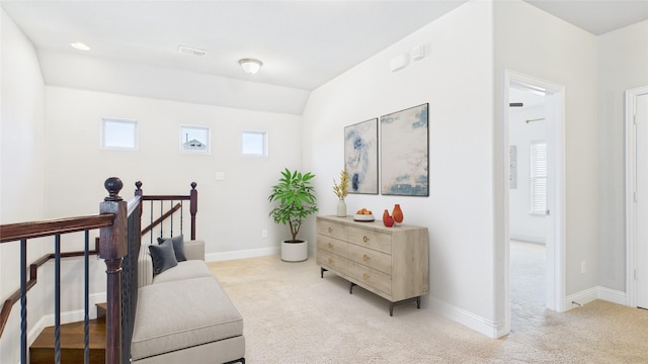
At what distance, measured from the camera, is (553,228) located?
124 inches

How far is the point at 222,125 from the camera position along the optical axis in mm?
5402

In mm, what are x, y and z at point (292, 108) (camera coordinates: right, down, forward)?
(-581, -1337, 5867)

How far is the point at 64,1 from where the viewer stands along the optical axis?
2881 mm

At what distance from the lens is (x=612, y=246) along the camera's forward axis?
3.41 m

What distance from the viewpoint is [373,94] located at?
4066mm

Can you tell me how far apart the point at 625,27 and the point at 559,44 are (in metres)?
0.82

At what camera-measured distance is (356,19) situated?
10.5 ft

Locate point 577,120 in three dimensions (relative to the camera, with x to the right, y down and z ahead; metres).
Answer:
(2.62, -0.63, 3.33)

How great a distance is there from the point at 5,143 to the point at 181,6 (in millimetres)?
2115

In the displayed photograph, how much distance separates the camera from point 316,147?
5.54 m

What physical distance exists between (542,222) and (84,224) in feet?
24.7

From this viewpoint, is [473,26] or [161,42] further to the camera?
[161,42]

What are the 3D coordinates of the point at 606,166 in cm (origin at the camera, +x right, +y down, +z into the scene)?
(303, -17, 345)

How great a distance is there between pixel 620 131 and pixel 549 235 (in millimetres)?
1360

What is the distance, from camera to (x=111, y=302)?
1236 millimetres

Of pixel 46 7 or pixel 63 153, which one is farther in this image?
pixel 63 153

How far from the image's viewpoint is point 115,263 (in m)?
1.23

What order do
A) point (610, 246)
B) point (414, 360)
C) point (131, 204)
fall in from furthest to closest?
point (610, 246) → point (414, 360) → point (131, 204)

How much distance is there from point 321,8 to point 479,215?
2348 millimetres

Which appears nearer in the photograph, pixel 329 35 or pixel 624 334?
pixel 624 334

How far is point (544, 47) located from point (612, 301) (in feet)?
8.90

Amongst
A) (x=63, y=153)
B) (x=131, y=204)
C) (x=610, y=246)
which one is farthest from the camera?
(x=63, y=153)
